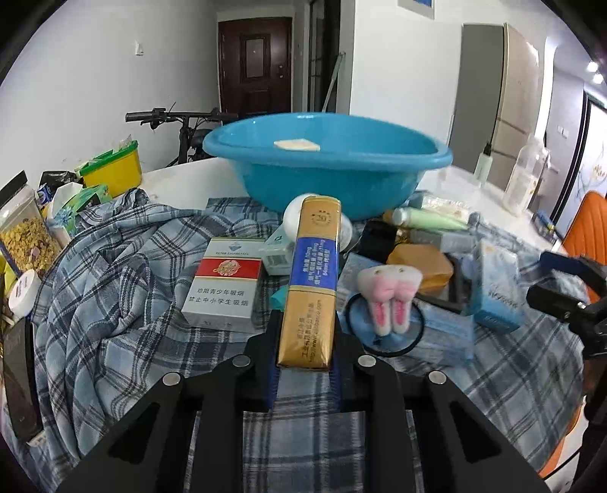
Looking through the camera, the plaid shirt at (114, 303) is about 15.3 cm away.
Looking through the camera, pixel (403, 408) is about 5.2 cm away.
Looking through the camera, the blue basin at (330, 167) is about 17.2 cm away.
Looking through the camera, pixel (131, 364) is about 12.1 cm away.
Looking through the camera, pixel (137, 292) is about 16.4 cm away.
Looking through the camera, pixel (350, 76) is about 117.7 cm away.
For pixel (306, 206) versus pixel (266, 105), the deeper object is pixel (266, 105).
